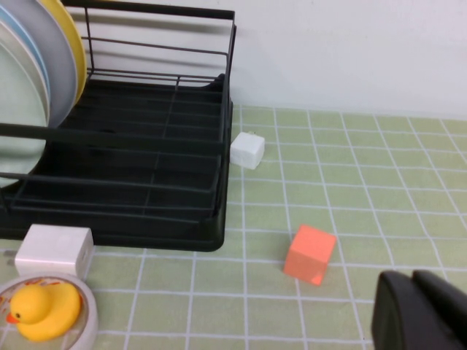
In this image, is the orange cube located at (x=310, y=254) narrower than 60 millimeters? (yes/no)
yes
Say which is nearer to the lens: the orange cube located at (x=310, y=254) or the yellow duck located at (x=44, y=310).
yellow duck
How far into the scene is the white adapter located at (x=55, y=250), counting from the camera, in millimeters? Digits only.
406
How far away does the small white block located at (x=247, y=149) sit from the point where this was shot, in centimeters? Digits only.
54.9
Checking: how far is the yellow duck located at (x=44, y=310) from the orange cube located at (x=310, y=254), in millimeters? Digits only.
233
